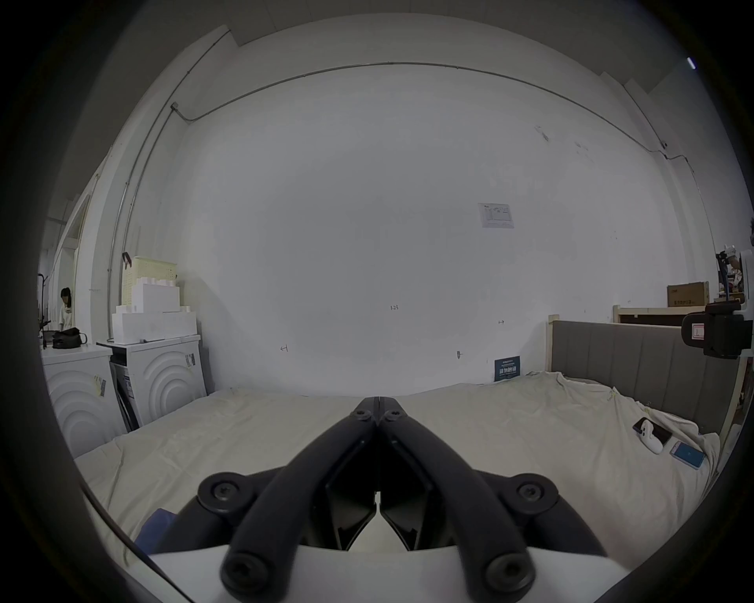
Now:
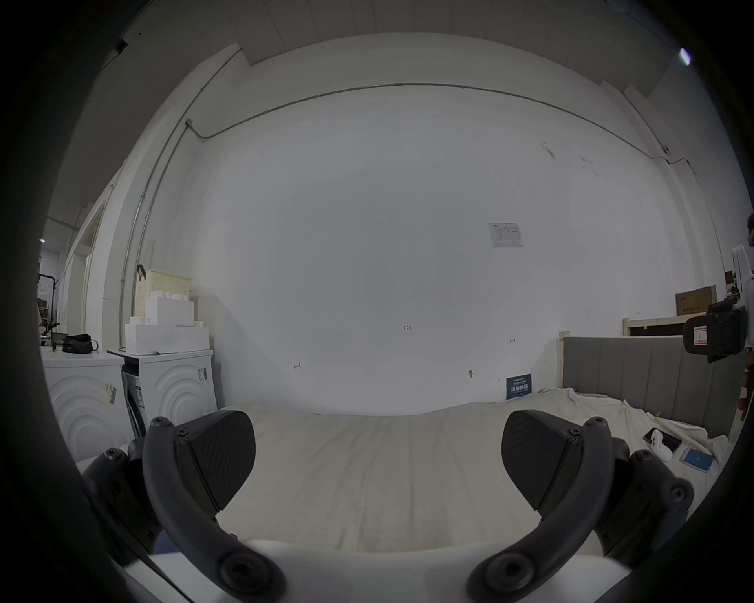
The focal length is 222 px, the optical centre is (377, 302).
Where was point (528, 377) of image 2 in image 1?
[516, 359]
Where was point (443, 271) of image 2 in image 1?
[431, 251]
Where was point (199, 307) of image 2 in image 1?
[185, 292]
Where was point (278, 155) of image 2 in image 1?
[264, 134]
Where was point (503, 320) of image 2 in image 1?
[492, 302]
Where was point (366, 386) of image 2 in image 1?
[353, 366]
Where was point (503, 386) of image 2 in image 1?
[491, 368]
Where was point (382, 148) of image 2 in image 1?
[370, 126]
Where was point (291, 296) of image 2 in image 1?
[277, 277]
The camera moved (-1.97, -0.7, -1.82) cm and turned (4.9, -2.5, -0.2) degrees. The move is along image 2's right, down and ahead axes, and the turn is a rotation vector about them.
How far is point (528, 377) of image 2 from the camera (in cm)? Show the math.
Same point in image 1: (516, 359)
Lens distortion: too large to triangulate
Estimated depth ≈ 106.5 cm
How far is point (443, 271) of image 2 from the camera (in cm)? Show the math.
Same point in image 1: (431, 251)
Lens distortion: small
Without the rotation = (431, 251) rotated by (-4.9, 2.5, 0.2) degrees = (441, 270)
Disparity in x = 441 − 443 = -2 px, too small to triangulate
Estimated depth ≈ 119.2 cm
